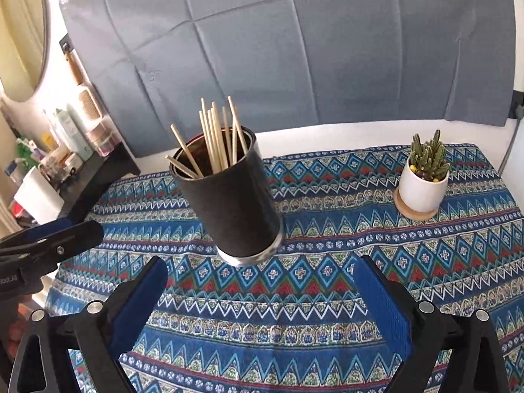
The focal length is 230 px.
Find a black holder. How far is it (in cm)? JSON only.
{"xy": [231, 202], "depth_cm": 25.4}
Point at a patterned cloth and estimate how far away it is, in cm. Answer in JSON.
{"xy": [277, 342], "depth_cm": 24.0}
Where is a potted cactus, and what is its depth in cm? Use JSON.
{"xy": [423, 181], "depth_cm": 25.9}
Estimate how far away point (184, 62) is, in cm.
45.6
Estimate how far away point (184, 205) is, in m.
0.463
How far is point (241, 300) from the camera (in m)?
0.292
